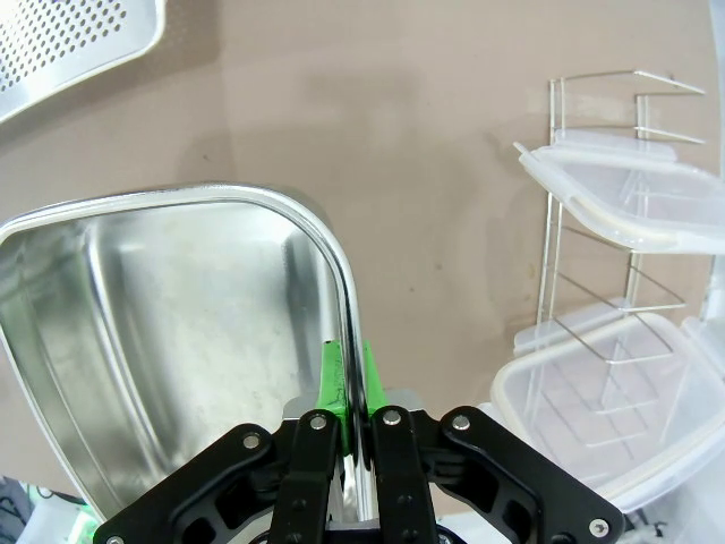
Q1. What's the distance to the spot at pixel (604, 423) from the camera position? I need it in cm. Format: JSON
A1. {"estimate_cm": 25.4}

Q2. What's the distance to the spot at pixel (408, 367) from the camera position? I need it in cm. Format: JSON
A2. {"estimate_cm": 34.6}

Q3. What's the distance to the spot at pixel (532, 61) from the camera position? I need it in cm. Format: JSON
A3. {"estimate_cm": 26.4}

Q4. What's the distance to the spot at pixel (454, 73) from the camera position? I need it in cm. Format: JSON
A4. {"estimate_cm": 26.9}

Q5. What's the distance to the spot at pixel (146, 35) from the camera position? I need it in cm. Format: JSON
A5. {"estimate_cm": 25.1}

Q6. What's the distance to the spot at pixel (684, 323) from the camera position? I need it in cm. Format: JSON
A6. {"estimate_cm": 29.5}

